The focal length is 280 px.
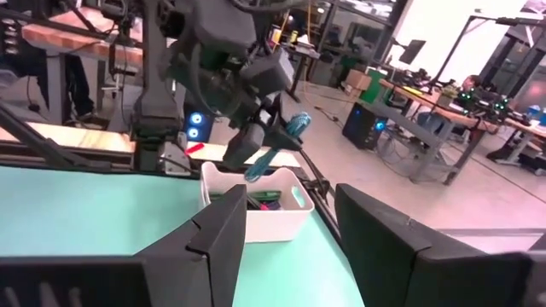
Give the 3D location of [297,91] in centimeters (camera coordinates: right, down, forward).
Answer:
(51.0, -114.7, 525.8)

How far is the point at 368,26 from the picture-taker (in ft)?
16.962

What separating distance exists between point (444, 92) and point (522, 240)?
1.646m

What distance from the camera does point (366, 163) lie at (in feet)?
10.571

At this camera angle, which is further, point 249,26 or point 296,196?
point 296,196

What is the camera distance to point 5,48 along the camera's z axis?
1275 mm

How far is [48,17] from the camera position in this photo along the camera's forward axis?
1306mm

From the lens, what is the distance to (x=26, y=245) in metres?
0.362

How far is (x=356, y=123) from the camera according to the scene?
3660mm

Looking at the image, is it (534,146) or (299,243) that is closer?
(299,243)

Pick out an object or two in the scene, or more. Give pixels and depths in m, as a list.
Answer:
- white bin (255, 203): 0.537 m

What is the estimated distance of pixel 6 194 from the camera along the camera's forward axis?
420mm

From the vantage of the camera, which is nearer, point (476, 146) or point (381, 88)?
point (476, 146)

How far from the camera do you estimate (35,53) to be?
4.341 ft

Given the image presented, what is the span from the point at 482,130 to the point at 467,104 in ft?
1.188

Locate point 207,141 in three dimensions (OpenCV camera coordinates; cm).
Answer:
(-48.4, -7.9, 210.6)

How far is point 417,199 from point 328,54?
360.1 cm

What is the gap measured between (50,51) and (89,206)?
4.038 ft
